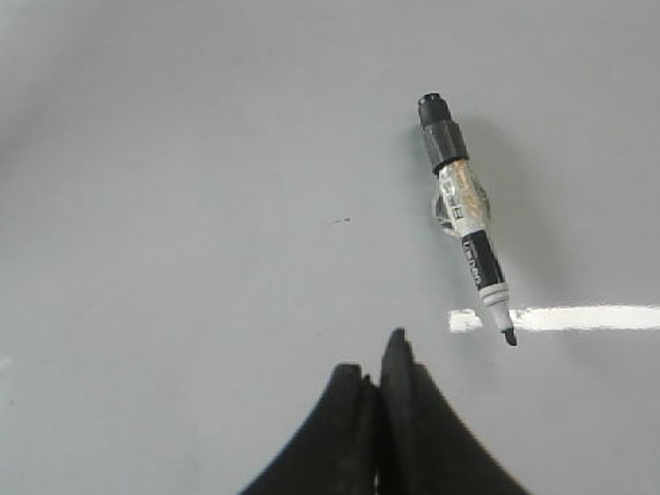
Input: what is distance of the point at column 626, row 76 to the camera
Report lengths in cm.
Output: 38.1
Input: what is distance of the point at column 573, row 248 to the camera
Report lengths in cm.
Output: 36.7
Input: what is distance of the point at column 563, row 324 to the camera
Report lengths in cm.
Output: 36.0
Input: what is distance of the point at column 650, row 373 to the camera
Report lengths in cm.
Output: 35.1
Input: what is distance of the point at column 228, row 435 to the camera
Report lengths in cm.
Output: 36.7
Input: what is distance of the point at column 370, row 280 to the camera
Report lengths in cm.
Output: 37.5
